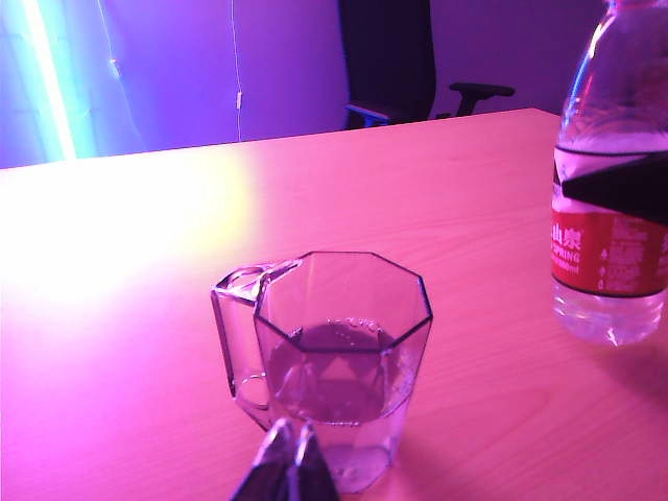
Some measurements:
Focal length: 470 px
**Question:** Which of the mug and the bottle is closer to the fingertips?
**Answer:** It would be the mug.

